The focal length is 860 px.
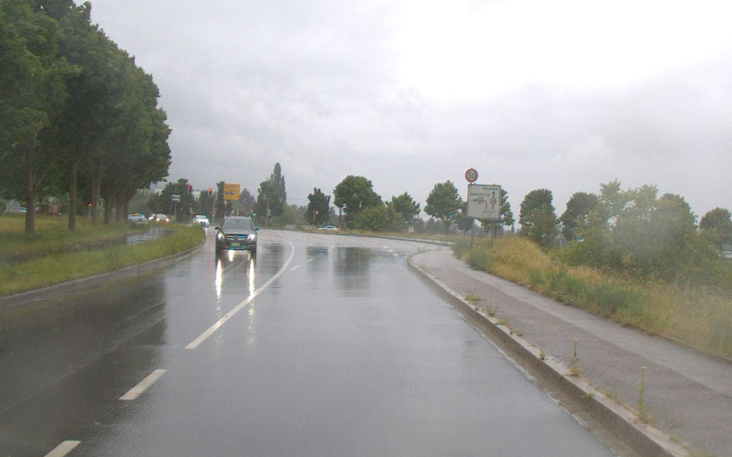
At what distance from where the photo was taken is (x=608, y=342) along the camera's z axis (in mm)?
10503

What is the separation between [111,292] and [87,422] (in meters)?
16.2

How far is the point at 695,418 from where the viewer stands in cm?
635

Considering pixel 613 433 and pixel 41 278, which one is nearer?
pixel 613 433

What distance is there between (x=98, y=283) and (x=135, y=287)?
528 cm

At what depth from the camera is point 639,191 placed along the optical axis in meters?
28.3

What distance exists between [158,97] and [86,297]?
47.2m

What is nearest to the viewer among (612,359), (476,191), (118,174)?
(612,359)

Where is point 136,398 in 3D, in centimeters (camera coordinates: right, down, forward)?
(-201, 143, 754)

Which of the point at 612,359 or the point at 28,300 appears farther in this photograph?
the point at 28,300

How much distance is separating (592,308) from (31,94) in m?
20.9

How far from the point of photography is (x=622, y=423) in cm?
643

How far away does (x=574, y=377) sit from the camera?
8201mm

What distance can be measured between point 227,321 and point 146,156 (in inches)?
1868

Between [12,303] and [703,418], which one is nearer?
[703,418]

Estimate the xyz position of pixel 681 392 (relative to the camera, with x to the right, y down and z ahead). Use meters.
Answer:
(2.72, 1.34, 7.38)

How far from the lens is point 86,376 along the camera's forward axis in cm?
861

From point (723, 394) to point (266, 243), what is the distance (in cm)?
3310

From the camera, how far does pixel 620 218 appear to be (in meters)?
29.0

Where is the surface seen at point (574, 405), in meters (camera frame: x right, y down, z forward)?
(1.80, 1.46, 7.42)

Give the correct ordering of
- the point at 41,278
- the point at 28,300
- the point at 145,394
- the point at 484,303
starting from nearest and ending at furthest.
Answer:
the point at 145,394, the point at 484,303, the point at 28,300, the point at 41,278

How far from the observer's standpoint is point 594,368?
8473 mm

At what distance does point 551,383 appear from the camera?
341 inches
